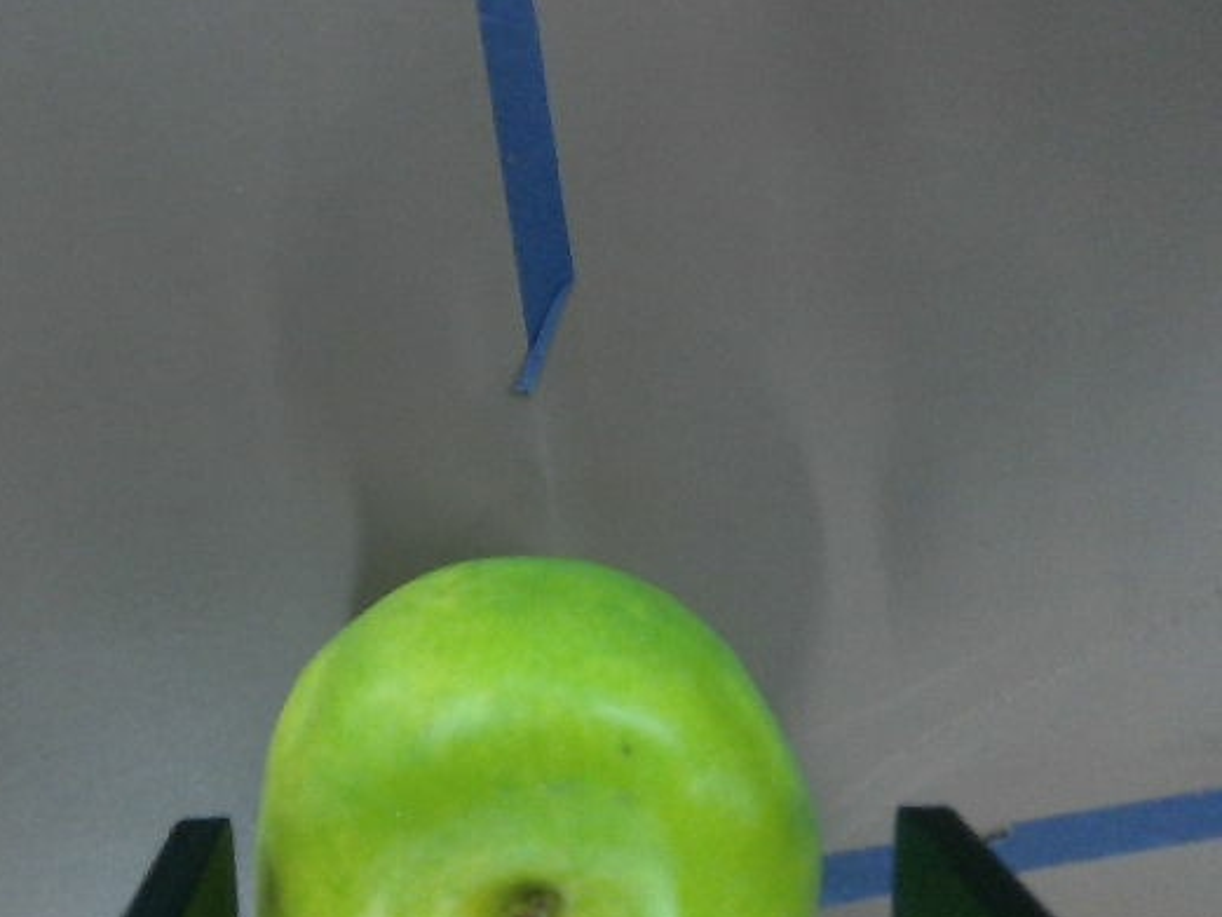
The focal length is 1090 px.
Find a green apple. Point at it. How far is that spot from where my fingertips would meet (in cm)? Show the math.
Where the fingertips would meet: at (556, 836), depth: about 16.0 cm
Green apple: at (545, 796), depth: about 13.8 cm
Ahead = object depth - fingertip depth = 13.8 - 16.0 = -2.2 cm
Right of the fingertips: about -0.3 cm
Down from the fingertips: about -1.3 cm
Straight-line distance = sqrt(ahead^2 + right^2 + down^2) = sqrt((-2.2)^2 + (-0.3)^2 + (-1.3)^2) = 2.6 cm
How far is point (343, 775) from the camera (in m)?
0.143
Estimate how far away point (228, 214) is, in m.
0.188
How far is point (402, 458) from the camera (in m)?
0.192
